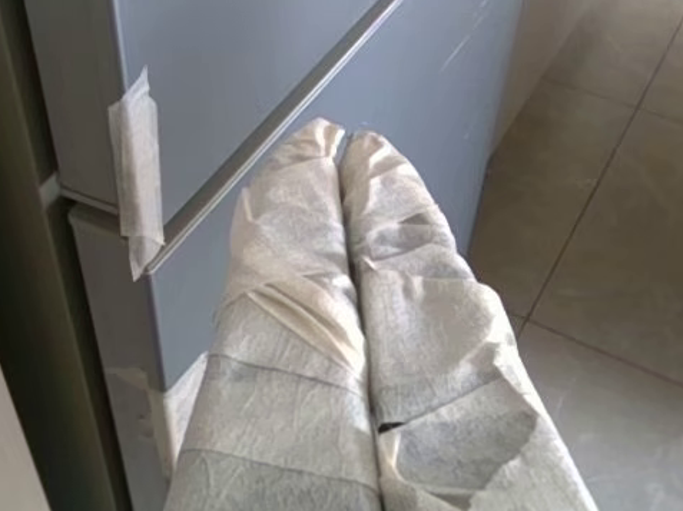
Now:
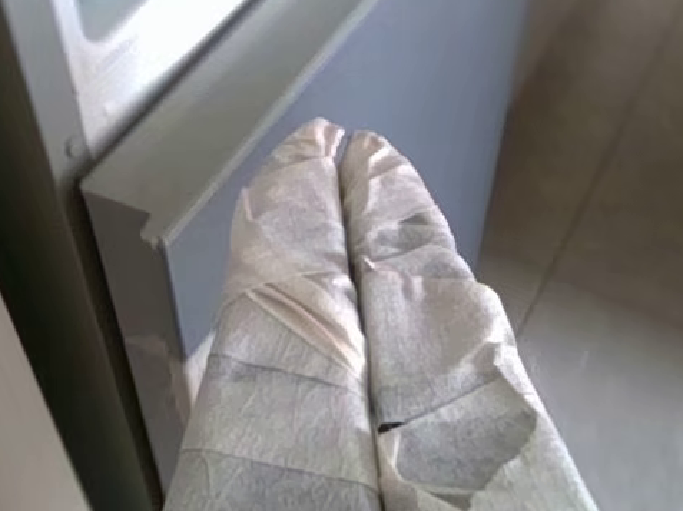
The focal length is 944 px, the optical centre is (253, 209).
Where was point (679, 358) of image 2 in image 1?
[653, 408]
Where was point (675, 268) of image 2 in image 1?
[650, 318]
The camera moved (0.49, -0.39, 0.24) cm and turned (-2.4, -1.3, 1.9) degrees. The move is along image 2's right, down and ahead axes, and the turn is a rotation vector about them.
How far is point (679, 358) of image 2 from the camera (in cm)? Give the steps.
In image 1: (653, 408)
Lens distortion: small
With the camera's turn undone = (653, 408) rotated by (2.4, 1.3, -1.9) degrees = (681, 355)
Disparity in y = 355 - 358 = -3 px, too small to triangulate
Depth ≈ 130.3 cm
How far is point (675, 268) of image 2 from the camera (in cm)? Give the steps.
In image 1: (650, 318)
Lens distortion: small
With the camera's turn undone = (650, 318) rotated by (2.4, 1.3, -1.9) degrees = (677, 265)
Disparity in y = 265 - 268 = -3 px, too small to triangulate
Depth ≈ 140.2 cm
